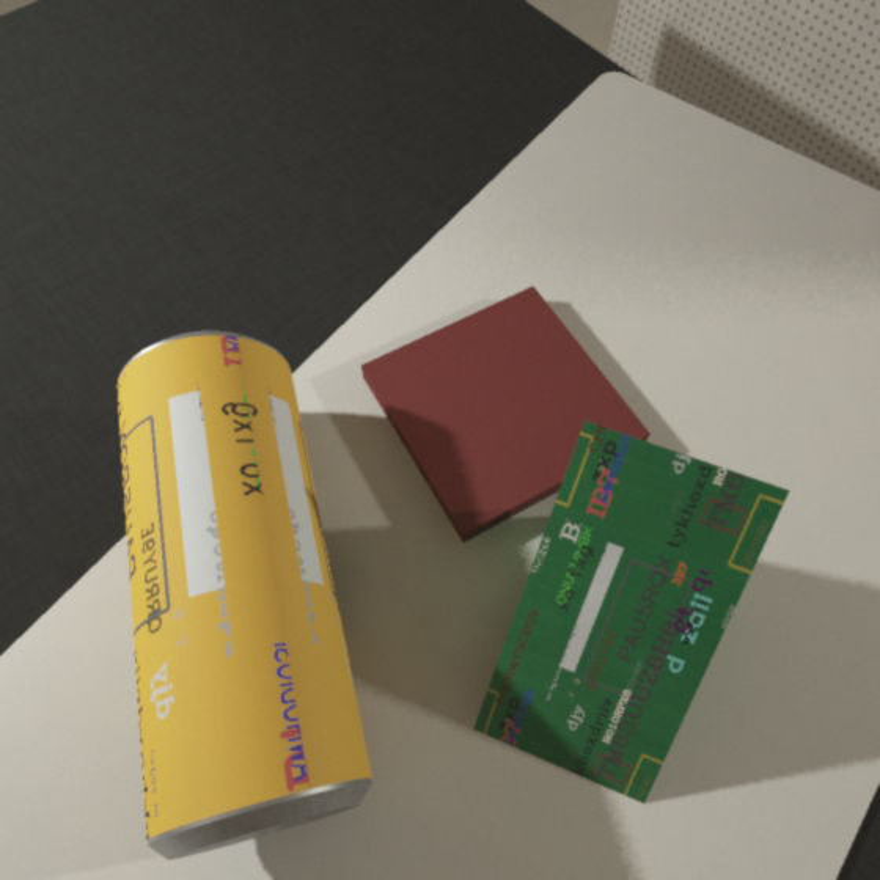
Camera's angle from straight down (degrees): 27 deg
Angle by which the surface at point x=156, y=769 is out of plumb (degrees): 45 deg
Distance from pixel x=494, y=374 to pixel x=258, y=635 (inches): 5 inches
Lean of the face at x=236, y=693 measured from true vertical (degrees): 83 deg
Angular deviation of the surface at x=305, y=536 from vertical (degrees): 29 deg
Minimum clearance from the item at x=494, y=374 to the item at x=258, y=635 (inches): 1 inch
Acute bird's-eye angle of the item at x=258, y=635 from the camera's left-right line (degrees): 75 deg
